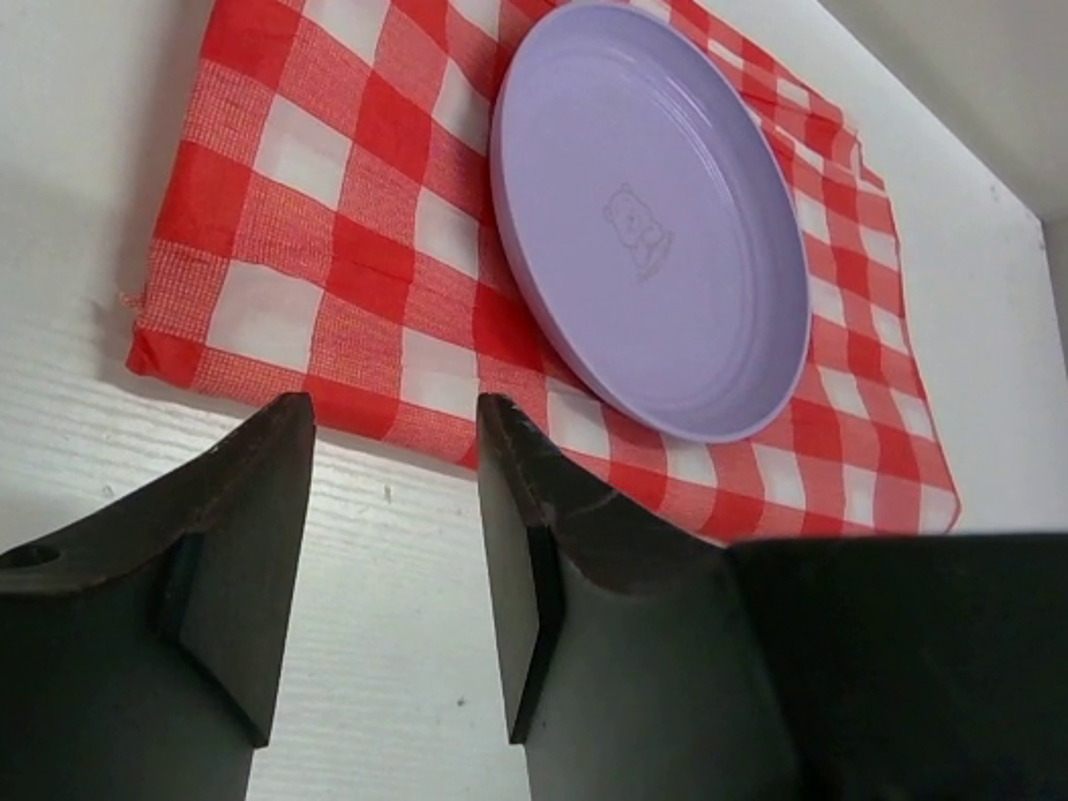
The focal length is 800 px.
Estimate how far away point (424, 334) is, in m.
0.264
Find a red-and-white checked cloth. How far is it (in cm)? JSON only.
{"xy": [330, 257], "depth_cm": 24.5}
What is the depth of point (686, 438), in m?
0.310
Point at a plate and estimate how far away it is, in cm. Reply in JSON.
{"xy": [649, 232], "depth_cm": 36.3}
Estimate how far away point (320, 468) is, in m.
0.250
